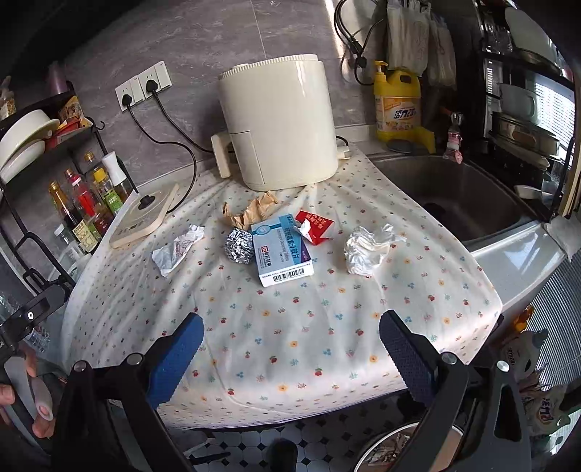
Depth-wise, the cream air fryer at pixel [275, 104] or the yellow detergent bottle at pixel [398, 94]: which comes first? cream air fryer
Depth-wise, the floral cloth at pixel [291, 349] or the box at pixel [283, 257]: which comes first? floral cloth
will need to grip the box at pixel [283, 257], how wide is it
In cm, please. 6
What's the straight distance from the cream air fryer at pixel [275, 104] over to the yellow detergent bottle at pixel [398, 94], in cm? 38
